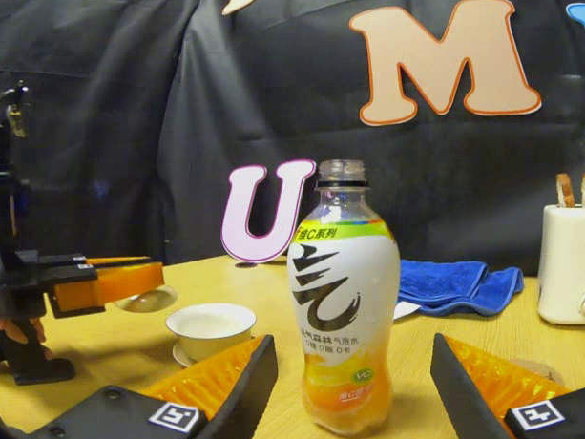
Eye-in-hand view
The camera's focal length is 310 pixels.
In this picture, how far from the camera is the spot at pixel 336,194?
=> Roughly 15.7 centimetres from the viewpoint.
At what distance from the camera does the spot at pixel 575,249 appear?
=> Approximately 23.7 centimetres.
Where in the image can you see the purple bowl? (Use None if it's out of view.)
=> None
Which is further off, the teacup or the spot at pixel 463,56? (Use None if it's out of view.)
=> The spot at pixel 463,56.
